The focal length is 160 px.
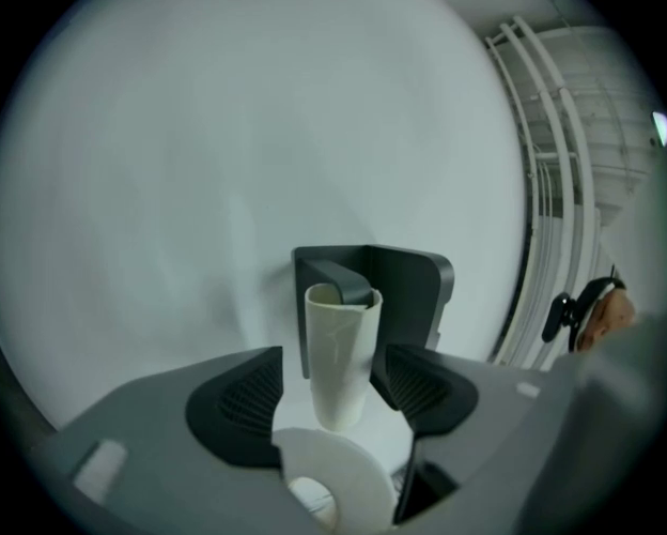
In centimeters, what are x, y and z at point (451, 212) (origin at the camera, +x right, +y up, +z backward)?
(19.0, 8.8, -21.9)

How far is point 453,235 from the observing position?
228mm

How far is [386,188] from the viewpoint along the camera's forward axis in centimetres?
16.6

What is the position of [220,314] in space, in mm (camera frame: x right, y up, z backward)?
(-100, -42, -124)

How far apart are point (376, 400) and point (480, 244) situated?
1.229 feet

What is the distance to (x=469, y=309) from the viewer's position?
30.4cm

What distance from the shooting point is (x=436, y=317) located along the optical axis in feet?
0.340

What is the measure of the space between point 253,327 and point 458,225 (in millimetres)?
327

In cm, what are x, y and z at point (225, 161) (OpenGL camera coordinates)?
(-8.9, 8.8, -10.4)

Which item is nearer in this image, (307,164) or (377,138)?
(307,164)

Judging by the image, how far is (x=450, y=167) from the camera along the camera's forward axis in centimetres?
20.6

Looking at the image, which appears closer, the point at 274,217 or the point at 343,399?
the point at 343,399

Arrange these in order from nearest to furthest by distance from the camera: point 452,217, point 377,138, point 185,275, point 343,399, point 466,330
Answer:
1. point 343,399
2. point 185,275
3. point 377,138
4. point 452,217
5. point 466,330

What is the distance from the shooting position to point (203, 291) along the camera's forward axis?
115mm

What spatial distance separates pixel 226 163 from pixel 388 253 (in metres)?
0.160

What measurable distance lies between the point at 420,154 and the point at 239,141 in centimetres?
21.6

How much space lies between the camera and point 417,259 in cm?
11.2

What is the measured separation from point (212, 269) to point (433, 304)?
0.174 meters

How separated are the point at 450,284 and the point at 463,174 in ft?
0.875

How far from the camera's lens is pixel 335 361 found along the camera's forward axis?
71 millimetres

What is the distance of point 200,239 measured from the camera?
0.108 meters

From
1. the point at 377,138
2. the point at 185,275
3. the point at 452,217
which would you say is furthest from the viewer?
the point at 452,217

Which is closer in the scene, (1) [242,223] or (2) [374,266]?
(1) [242,223]
